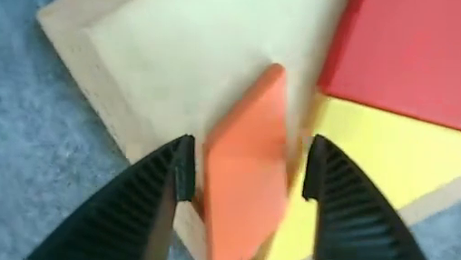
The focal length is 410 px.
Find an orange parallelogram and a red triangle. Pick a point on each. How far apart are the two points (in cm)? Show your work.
Orange parallelogram: at (240, 217), depth ≈ 13.2 cm
Red triangle: at (413, 35), depth ≈ 12.4 cm
Offset across the image ≈ 7.8 cm
Depth offset = 13.2 − 12.4 = 0.8 cm
Total distance = √(offset across the image² + depth offset²) = √(7.8² + 0.8²) = 7.8 cm
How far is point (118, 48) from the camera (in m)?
0.124
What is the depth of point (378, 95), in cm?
12.7
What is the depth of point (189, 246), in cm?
14.1
